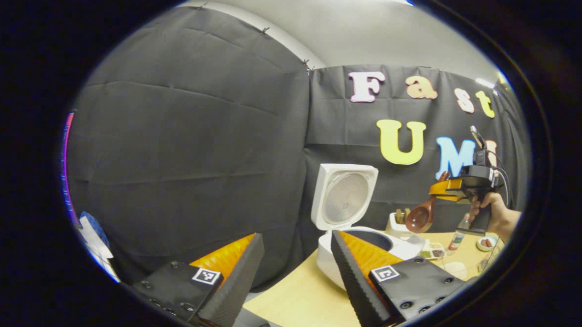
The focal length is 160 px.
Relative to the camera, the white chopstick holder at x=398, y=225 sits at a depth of 0.47 m.
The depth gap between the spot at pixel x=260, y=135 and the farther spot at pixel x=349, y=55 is 1.35 m.
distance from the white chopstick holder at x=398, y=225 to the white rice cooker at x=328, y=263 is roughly 0.33 m
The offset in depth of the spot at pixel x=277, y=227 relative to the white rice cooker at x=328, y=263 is 0.59 m.
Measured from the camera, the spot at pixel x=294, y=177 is 1.12 m away.
